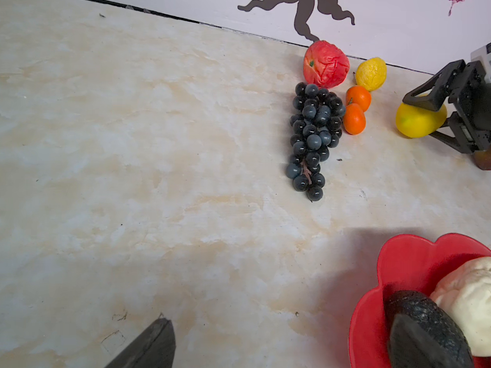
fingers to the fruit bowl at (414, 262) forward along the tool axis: 136 millimeters
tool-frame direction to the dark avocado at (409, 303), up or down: down
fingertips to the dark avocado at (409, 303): 168 millimeters
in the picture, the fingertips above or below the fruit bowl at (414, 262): below
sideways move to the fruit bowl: 134 millimeters right
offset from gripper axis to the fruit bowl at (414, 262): 134 millimeters right; 92 millimeters down
